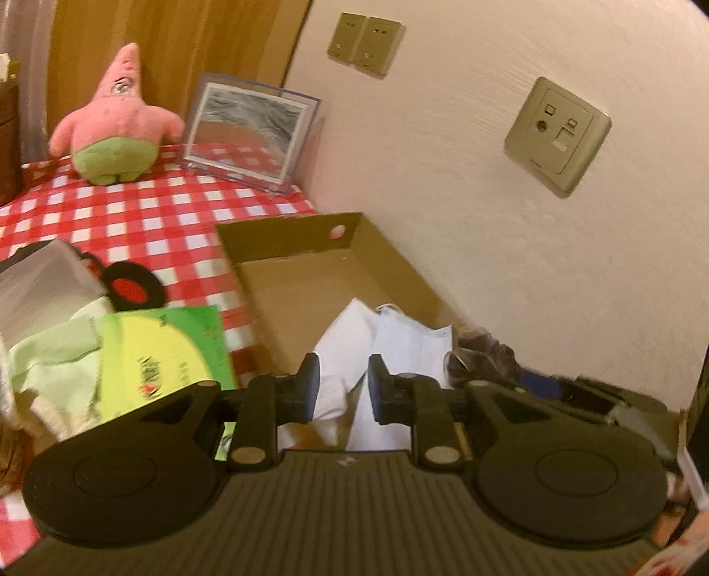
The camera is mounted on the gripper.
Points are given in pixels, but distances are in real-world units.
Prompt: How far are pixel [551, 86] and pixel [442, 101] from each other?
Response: 13.8 cm

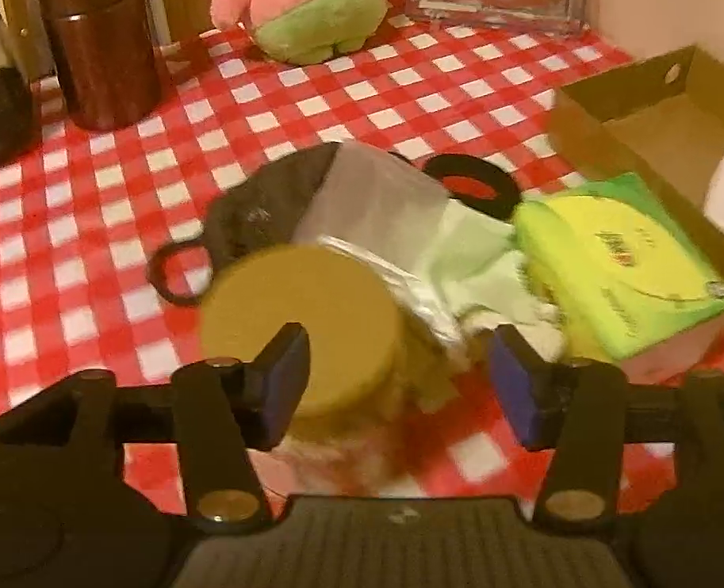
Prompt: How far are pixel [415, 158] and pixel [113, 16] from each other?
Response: 32.9 cm

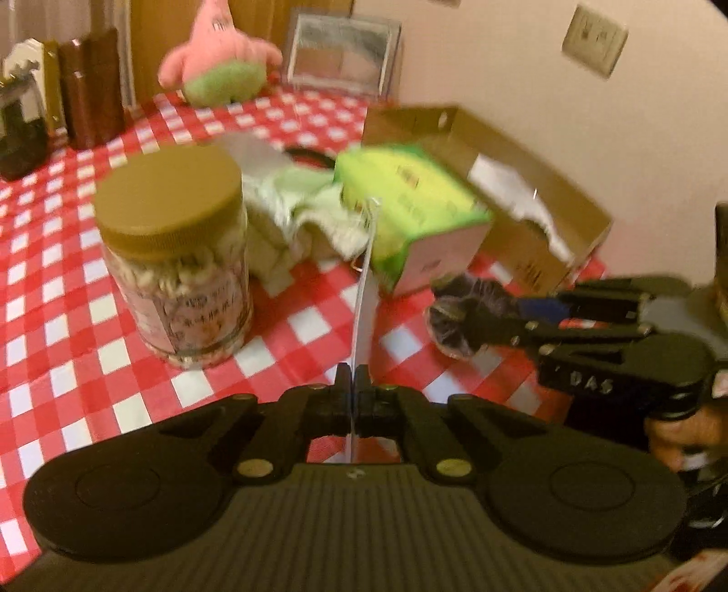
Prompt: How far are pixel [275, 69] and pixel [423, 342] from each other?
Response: 59.5 cm

